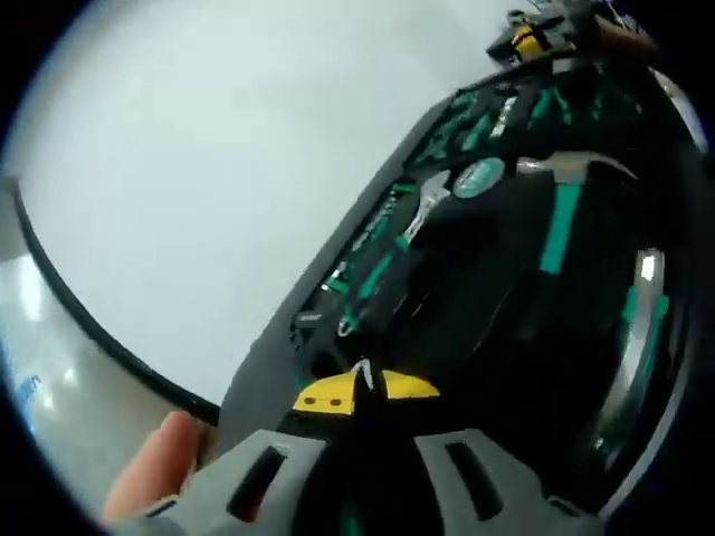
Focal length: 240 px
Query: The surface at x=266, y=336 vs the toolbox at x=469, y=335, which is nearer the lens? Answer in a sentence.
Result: Out of the surface at x=266, y=336 and the toolbox at x=469, y=335, closest to the camera is the toolbox at x=469, y=335.
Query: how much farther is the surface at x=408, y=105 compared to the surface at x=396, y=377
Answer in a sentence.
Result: The extra depth of the surface at x=408, y=105 over the surface at x=396, y=377 is 52.6 cm.
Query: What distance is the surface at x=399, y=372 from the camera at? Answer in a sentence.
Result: From the viewpoint of this photo, the surface at x=399, y=372 is 13.3 cm away.
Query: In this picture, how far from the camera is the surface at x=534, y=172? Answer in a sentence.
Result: The range from the camera to the surface at x=534, y=172 is 13.0 cm.
